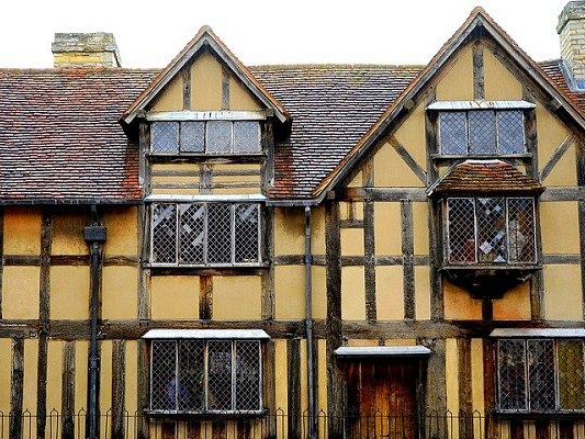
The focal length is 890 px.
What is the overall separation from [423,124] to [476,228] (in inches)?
93.5

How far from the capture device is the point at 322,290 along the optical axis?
1721cm

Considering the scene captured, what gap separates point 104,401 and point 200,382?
6.13 feet

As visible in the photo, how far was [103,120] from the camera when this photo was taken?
1918cm

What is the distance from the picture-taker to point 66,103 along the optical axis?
19735 millimetres

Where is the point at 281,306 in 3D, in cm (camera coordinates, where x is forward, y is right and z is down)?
(1714, -21, 168)

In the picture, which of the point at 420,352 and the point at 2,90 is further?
the point at 2,90

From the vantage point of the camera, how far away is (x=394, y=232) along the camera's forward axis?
1729 centimetres

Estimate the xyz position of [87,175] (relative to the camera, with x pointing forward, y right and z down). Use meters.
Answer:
(17.61, -4.11, -0.89)

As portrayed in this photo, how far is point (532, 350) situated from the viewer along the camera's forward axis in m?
17.0

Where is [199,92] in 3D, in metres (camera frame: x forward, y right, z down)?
(17.58, -1.85, -2.52)

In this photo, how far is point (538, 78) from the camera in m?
17.4

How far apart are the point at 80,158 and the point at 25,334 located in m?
3.76

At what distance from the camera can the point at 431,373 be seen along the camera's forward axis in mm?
16967

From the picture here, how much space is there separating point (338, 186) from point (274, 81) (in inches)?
172

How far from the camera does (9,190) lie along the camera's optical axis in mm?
17066

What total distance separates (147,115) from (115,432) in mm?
6168

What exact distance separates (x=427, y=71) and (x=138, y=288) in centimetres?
701

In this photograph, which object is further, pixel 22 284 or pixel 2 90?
pixel 2 90

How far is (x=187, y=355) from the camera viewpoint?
16.9 meters
